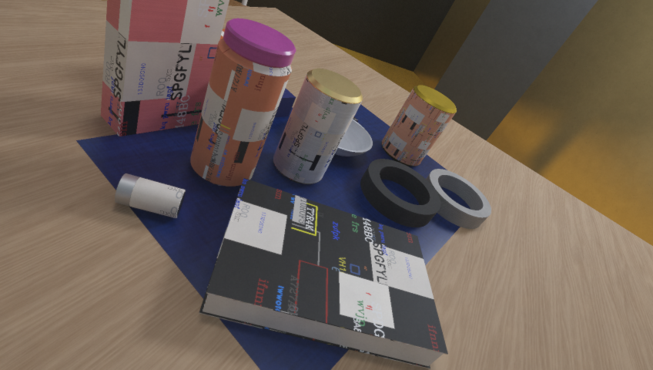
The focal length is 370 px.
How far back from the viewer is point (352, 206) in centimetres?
44.7

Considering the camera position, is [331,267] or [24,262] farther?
[331,267]

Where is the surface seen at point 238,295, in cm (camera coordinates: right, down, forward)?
(-6.3, 7.9, 26.3)

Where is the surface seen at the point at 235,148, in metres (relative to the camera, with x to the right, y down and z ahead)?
(-0.086, -0.035, 0.347)

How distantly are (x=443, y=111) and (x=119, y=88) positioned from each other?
1.337 ft

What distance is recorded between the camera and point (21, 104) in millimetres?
355

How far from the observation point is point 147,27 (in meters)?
0.321

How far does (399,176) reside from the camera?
20.84 inches

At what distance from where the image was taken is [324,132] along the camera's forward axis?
392mm

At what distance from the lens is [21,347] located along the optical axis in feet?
0.699

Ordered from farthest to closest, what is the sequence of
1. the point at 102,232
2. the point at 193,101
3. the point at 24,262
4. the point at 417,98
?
the point at 417,98, the point at 193,101, the point at 102,232, the point at 24,262

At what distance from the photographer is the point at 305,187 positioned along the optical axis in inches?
17.24

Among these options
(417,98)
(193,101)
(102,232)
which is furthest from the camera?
(417,98)

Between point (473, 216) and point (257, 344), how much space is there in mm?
352

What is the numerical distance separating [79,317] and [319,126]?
0.855ft

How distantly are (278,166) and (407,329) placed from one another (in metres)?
0.229

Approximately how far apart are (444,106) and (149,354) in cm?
46.8

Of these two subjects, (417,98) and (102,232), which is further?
(417,98)

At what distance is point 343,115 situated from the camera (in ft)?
1.260

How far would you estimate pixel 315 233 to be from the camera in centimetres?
34.5

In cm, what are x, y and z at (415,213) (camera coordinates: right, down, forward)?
(10.9, 3.4, 44.9)

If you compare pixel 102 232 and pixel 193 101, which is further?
pixel 193 101

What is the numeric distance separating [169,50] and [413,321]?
0.335 m
